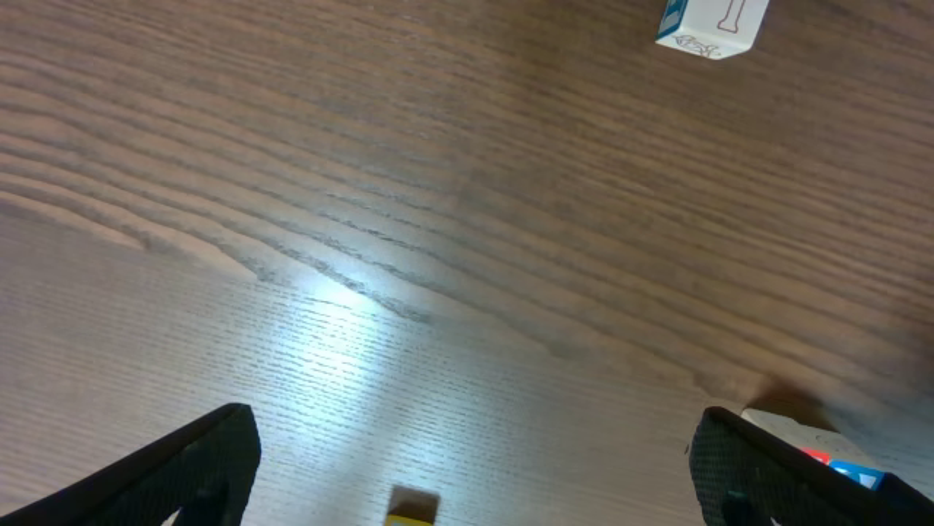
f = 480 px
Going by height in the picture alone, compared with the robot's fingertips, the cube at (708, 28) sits higher.
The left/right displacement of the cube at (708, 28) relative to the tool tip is 9.4 centimeters to the right.
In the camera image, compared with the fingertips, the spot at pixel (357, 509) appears lower.
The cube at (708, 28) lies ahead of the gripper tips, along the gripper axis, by 13.5 centimeters.
